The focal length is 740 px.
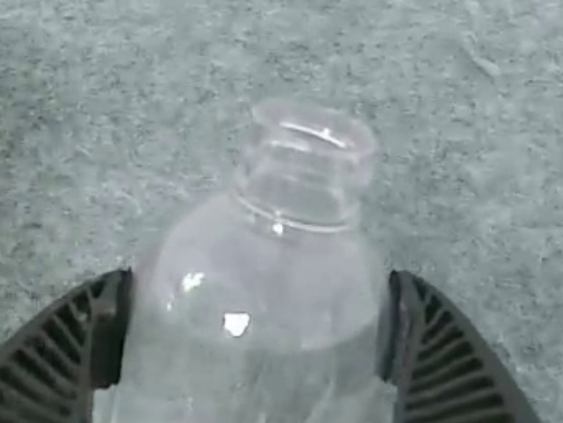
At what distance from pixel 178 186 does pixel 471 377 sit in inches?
6.24

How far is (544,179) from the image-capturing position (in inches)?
10.09

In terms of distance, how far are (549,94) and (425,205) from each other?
66 mm

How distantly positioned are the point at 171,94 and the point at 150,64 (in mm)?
16

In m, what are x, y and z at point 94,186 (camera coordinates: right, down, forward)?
(-0.064, -0.008, 0.249)

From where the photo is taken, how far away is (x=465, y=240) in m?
0.245

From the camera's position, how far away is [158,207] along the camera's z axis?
246 millimetres

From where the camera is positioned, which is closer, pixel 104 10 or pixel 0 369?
pixel 0 369

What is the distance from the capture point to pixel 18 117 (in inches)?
10.21

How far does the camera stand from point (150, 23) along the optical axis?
11.07 inches

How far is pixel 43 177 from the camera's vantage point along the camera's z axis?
0.249 metres

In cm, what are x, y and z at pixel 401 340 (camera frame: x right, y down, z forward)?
(1.9, 2.1, 12.3)

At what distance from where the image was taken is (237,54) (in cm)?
27.5

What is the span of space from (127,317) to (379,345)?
0.152 ft

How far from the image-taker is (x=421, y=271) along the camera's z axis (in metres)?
0.239

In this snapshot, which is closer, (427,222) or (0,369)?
(0,369)

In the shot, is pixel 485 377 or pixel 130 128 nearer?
pixel 485 377

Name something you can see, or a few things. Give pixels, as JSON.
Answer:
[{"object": "clear bottle", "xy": [268, 382]}]
